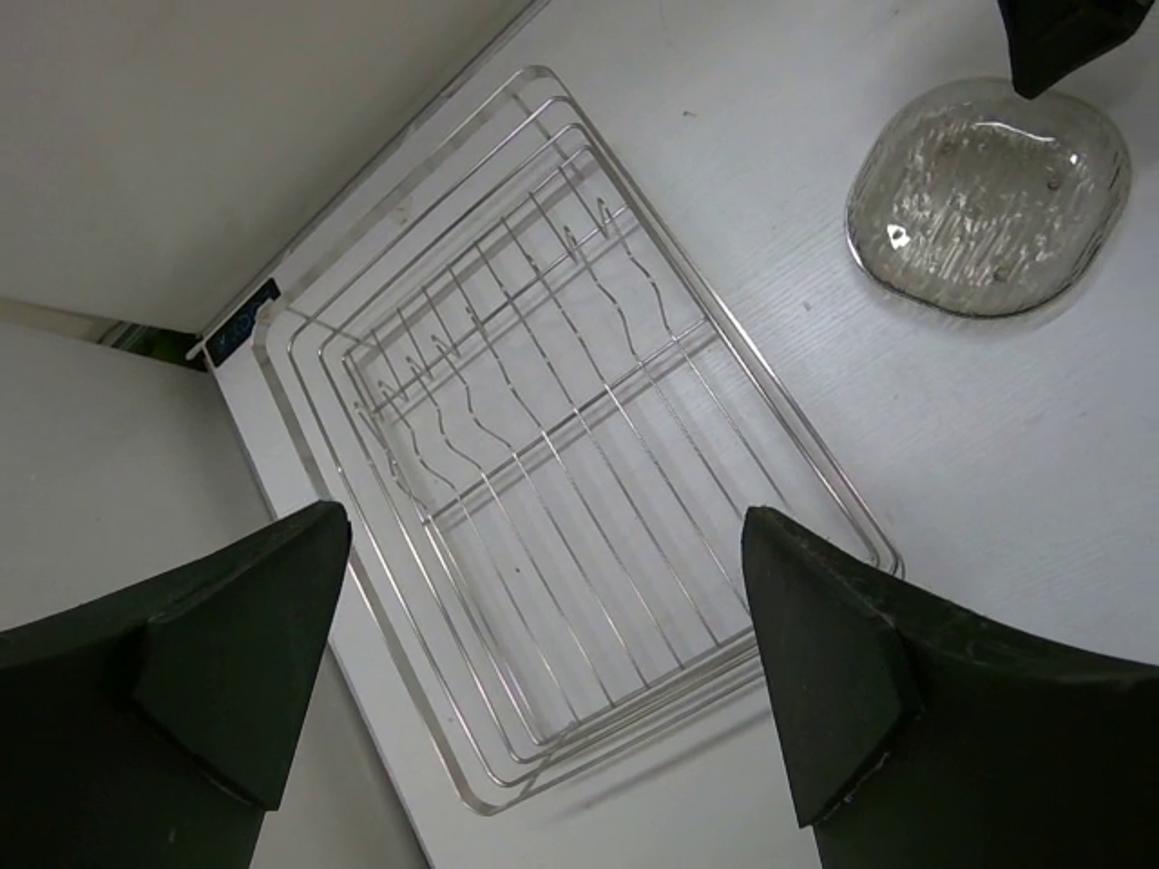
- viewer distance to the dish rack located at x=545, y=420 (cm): 56
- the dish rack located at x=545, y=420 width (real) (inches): 15
